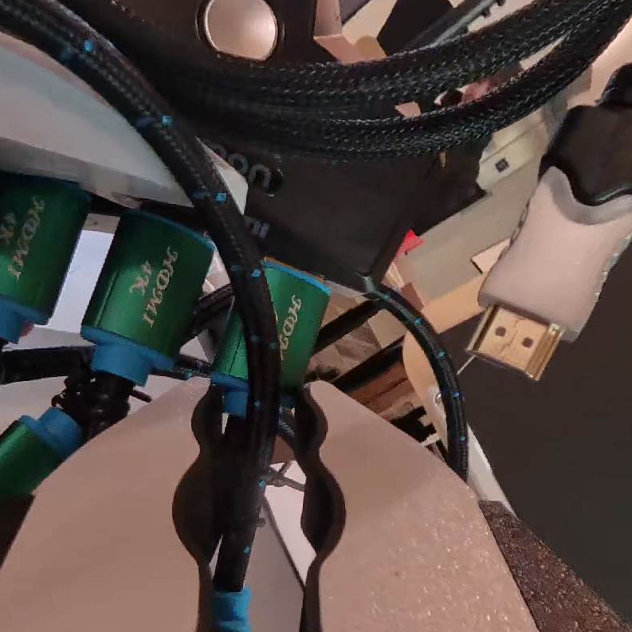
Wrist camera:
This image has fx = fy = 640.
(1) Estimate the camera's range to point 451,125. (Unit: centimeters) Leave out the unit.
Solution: 10.9
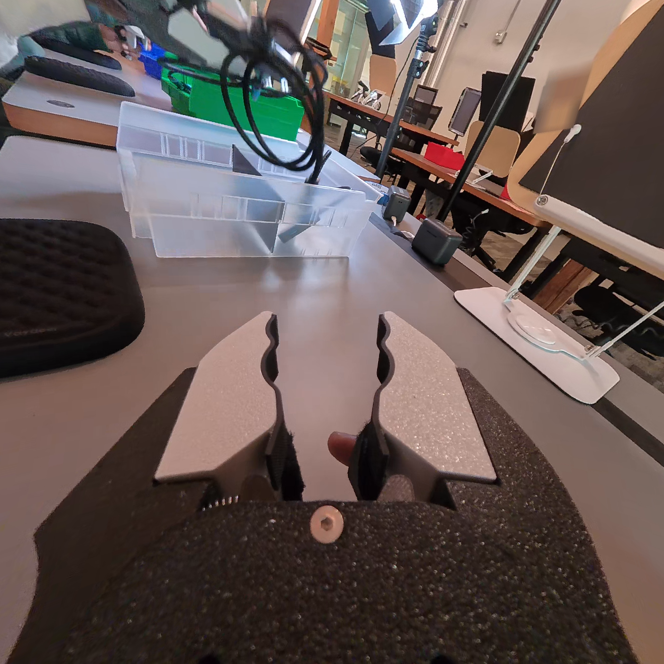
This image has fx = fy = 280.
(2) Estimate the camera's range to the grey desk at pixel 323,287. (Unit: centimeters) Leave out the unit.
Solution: 35.9
